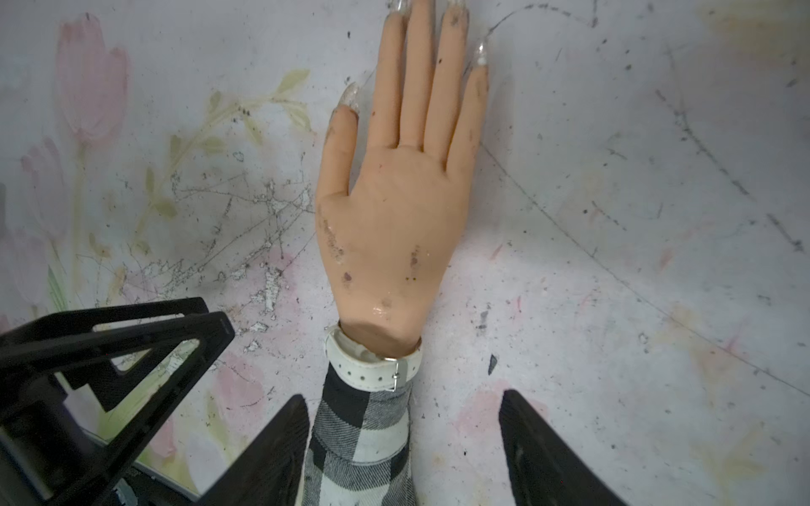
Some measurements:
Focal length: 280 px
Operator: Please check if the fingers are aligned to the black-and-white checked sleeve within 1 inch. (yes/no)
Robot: no
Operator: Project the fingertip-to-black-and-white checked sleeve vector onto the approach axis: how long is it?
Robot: 1.0 inches
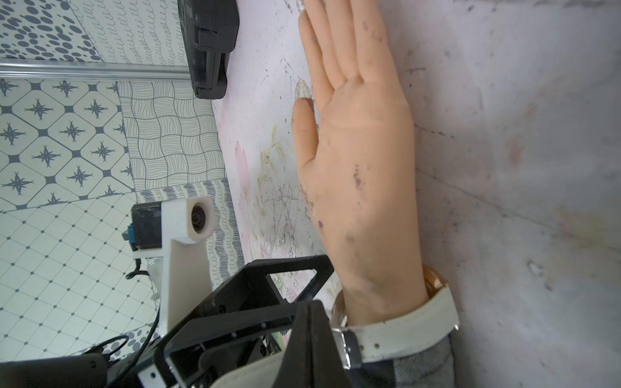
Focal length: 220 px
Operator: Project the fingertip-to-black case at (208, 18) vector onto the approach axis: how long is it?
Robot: 12.1 inches
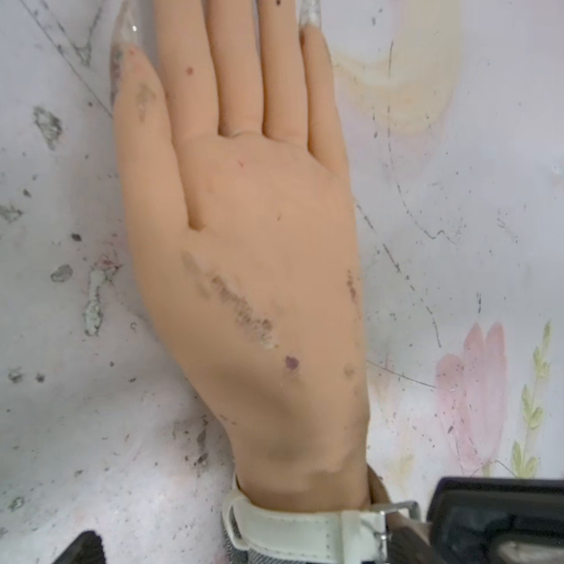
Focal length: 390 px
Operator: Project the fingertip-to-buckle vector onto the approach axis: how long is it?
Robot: 1.0 inches
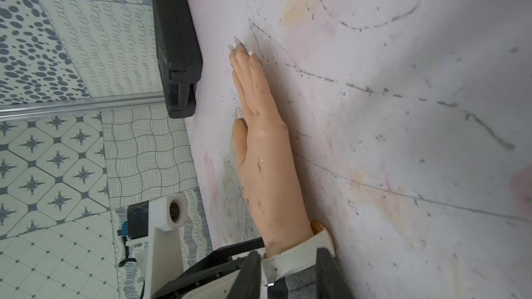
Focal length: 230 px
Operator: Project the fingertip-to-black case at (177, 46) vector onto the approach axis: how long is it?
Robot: 15.6 inches
